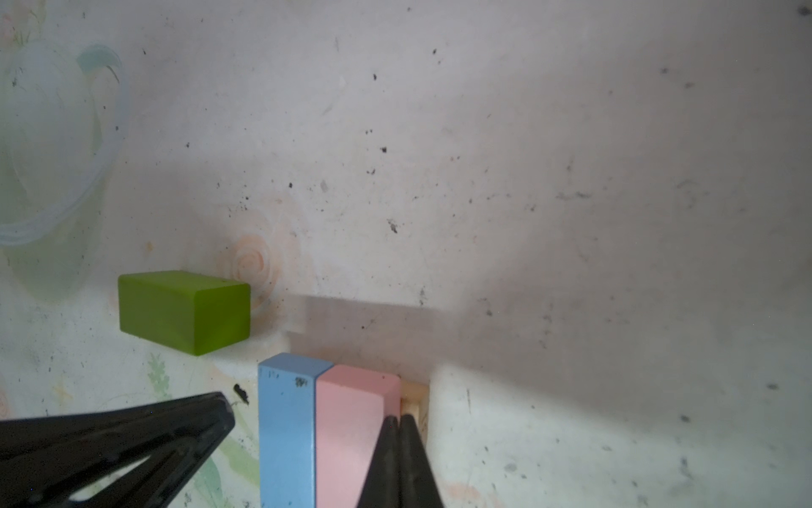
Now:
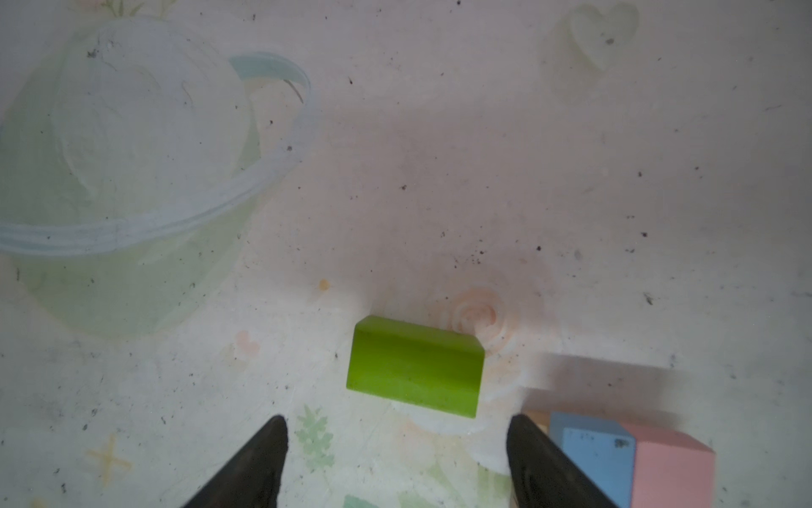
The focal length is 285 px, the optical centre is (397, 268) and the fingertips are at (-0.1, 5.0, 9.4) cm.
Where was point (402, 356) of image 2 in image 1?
[146, 300]
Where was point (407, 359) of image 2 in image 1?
[149, 303]
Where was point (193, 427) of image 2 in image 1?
[96, 369]
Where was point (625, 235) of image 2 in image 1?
[365, 154]
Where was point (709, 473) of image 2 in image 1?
[380, 418]
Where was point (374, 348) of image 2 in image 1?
[129, 294]
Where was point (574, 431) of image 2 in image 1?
[264, 368]
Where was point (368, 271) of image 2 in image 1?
[174, 230]
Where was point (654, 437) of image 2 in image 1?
[338, 378]
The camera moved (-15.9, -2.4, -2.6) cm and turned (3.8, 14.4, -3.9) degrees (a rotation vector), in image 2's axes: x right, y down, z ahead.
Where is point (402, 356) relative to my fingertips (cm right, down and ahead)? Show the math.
Same point in image 1: (146, 300)
Lens distortion: small
Corrected for the turn = (146, 300) rotated by (-3.8, -14.4, 3.9) degrees = (-29, 307)
Parallax in x = -29 − 402 = -431 px
Pixels from centre = -29 − 397 = -426 px
Depth = (focal length × move right − pixels from centre × move ahead) / parallax = (285 × (-15.9) − (-426) × (-2.6)) / (-431) = (-4531.5 − 1107.6) / (-431) = -5639.1 / (-431) = 13.1 cm
Right of the camera ≈ 0.2 cm
Down from the camera ≈ 3.8 cm
Offset = (right, down, depth) − fingertips = (0.2, 3.8, 13.1) − (-0.1, 5.0, 9.4) = (0.3, -1.2, 3.7) cm
Is that point where the fingertips would close? no
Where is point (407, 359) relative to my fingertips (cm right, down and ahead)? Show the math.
Same point in image 1: (149, 303)
Lens distortion: small
Corrected for the turn = (149, 303) rotated by (-3.8, -14.4, 3.9) degrees = (-24, 312)
Parallax in x = -24 − 407 = -431 px
Pixels from centre = -24 − 397 = -421 px
Depth = (focal length × move right − pixels from centre × move ahead) / parallax = (285 × (-15.9) − (-421) × (-2.6)) / (-431) = (-4531.5 − 1094.6) / (-431) = -5626.1 / (-431) = 13.1 cm
Right of the camera ≈ 0.5 cm
Down from the camera ≈ 3.9 cm
Offset = (right, down, depth) − fingertips = (0.5, 3.9, 13.1) − (-0.1, 5.0, 9.4) = (0.6, -1.1, 3.7) cm
Is that point where the fingertips would close? no
